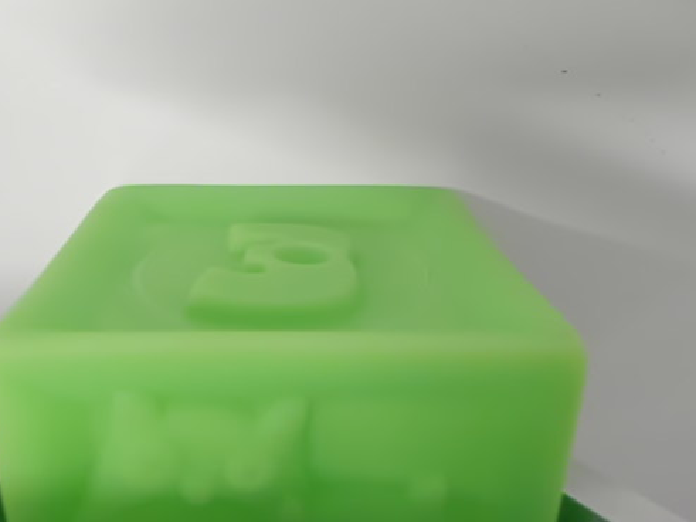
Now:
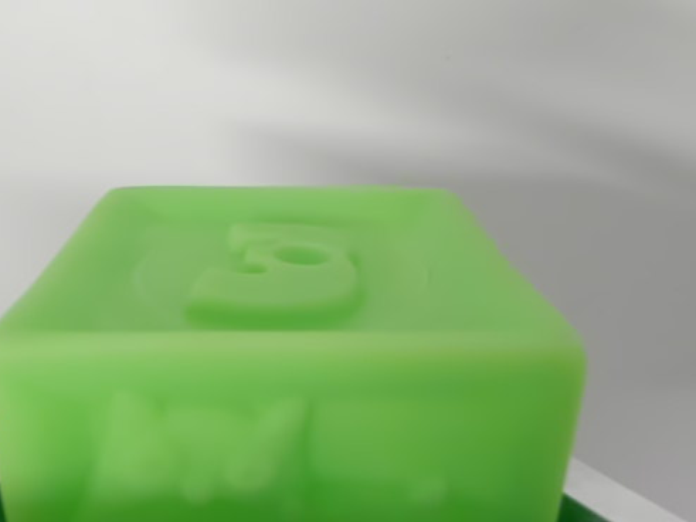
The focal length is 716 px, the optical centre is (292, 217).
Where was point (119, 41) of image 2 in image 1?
[10, 52]
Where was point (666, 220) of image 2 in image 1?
out of view
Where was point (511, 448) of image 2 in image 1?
moved
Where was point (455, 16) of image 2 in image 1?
[585, 7]
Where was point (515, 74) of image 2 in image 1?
[681, 105]
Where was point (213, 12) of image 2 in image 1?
[169, 0]
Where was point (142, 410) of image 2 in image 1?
moved
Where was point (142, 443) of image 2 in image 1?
moved
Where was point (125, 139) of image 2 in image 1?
[27, 213]
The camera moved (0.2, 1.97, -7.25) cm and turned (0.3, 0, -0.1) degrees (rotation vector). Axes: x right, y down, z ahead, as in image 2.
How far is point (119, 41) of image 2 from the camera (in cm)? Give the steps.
In image 1: (10, 52)
Lens distortion: small
Without the rotation = (10, 52) rotated by (-0.3, 0, 0.1) degrees = (11, 55)
Shift in x = 11 − 119 = -108 px
Pixels from centre = 11 − 292 = -281 px
Depth = (focal length × move right − pixels from centre × move ahead) / shift = (716 × 0.2 − (-281) × (-7.25)) / (-108) = (143.2 − 2037.25) / (-108) = -1894.05 / (-108) = 17.5 cm
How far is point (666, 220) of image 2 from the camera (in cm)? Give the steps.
In image 1: out of view, so can't triangulate
Depth by eye ≈ 19.0 cm
